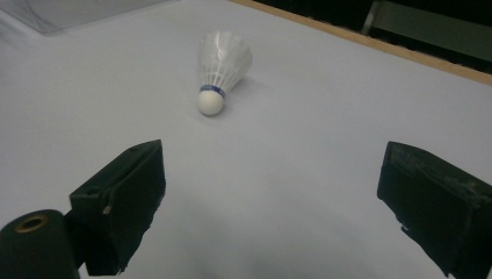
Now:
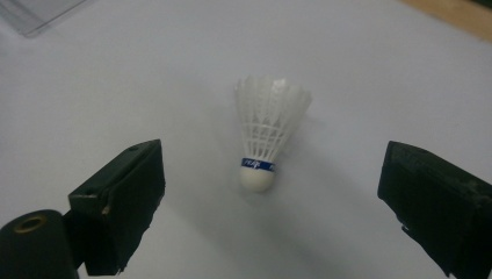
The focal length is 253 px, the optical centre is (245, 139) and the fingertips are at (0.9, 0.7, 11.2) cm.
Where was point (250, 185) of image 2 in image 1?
[206, 105]
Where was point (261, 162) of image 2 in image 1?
[213, 86]
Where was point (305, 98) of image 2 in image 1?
[250, 56]
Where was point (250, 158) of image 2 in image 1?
[205, 85]
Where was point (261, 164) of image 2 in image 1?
[213, 88]
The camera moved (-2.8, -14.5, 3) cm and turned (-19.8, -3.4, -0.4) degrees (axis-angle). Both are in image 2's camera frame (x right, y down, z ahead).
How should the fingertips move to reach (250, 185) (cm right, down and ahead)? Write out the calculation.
Same point in image 1: (206, 105)
Lens distortion: small
Corrected for the turn = (206, 105) rotated by (19.8, 3.4, 0.4) degrees = (218, 8)
Shift in y = 8 − 185 = -177 px
Pixels from centre = 8 − 139 = -131 px
Depth = (focal length × move down − pixels from centre × move ahead) ÷ shift = (253 × (-14.5) − (-131) × 3) ÷ (-177) = (-3668.5 − (-393)) ÷ (-177) = -3275.5 ÷ (-177) = 18.5 cm
Right of the camera = (x − centre x) × depth ÷ focal length = (250 − 245) × 18.5 ÷ 253 = 0.4 cm
Down from the camera = (y − centre y) × depth ÷ focal length = (185 − 139) × 18.5 ÷ 253 = 3.4 cm
From the fingertips = (right, down, depth) − fingertips = (0.4, 3.4, 18.5) − (0.9, 0.7, 11.2) = (-0.5, 2.7, 7.3) cm
Is that point where the fingertips would close? no
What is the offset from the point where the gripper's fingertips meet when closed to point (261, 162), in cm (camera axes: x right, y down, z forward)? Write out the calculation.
Same point in image 1: (213, 86)
Lens distortion: small
Corrected for the turn = (213, 86) rotated by (19.8, 3.4, 0.4) degrees = (225, -16)
Shift in y = -16 − 162 = -178 px
Pixels from centre = -16 − 139 = -155 px
Depth = (focal length × move down − pixels from centre × move ahead) ÷ shift = (253 × (-14.5) − (-155) × 3) ÷ (-178) = (-3668.5 − (-465)) ÷ (-178) = -3203.5 ÷ (-178) = 18.0 cm
Right of the camera = (x − centre x) × depth ÷ focal length = (261 − 245) × 18.0 ÷ 253 = 1.1 cm
Down from the camera = (y − centre y) × depth ÷ focal length = (162 − 139) × 18.0 ÷ 253 = 1.6 cm
From the fingertips = (right, down, depth) − fingertips = (1.1, 1.6, 18.0) − (0.9, 0.7, 11.2) = (0.2, 0.9, 6.8) cm
Is that point where the fingertips would close? no
